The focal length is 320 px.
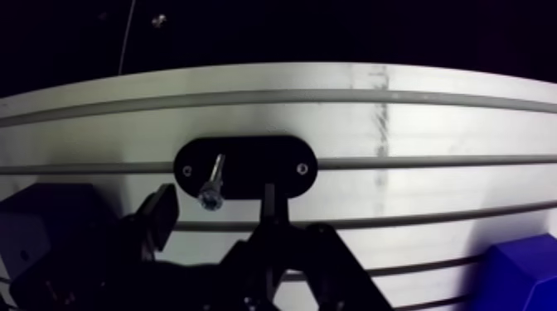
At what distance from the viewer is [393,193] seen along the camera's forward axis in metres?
0.24

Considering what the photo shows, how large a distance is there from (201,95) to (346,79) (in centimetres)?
10.4

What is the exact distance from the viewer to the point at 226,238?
25.0 centimetres

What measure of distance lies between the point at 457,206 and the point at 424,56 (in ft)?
0.42

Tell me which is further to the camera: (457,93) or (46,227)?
(457,93)

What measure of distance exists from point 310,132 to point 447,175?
0.12m

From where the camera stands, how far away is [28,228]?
176mm

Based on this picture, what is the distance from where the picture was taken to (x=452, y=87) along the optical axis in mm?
213

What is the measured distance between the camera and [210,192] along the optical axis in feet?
0.59

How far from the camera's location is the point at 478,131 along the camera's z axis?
22.1 cm

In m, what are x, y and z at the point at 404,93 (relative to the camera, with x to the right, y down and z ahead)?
(0.097, -0.053, 0.220)

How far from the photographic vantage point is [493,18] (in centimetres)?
19.8

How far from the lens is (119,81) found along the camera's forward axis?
218 millimetres

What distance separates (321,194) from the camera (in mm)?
238

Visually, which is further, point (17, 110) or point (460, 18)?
point (17, 110)

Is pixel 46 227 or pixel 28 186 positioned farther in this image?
pixel 28 186

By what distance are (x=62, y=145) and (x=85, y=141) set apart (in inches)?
1.09

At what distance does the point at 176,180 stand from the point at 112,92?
0.09 meters

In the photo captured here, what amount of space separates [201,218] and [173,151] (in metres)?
0.06

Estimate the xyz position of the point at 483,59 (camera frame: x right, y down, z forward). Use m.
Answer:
(0.169, -0.085, 0.207)

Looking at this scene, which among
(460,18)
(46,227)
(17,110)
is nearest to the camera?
(46,227)

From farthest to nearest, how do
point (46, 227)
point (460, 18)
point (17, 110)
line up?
point (17, 110) → point (460, 18) → point (46, 227)

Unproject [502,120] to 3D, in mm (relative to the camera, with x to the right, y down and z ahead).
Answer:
(194, -37, 218)
